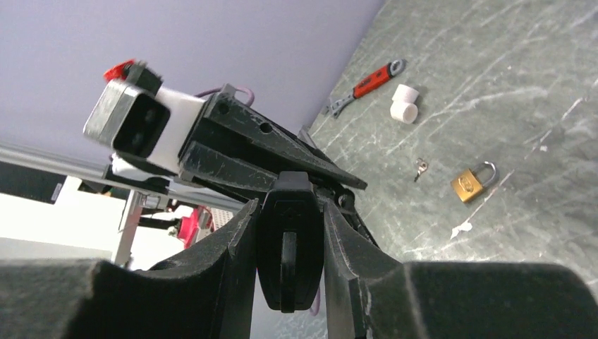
Q1. Range to point (457, 150)?
A) 437 millimetres B) 764 millimetres C) 1333 millimetres
A1. A

Q2. In three-dimensional space, how far apart are the key near (421, 167) and the brass padlock near (474, 182)?
A) 63 millimetres B) 100 millimetres C) 40 millimetres D) 157 millimetres
A2. B

Q3. What depth would a depth sensor at the camera report for the brass padlock near (474, 182)?
A) 773 millimetres B) 390 millimetres C) 1531 millimetres D) 3035 millimetres
A3. B

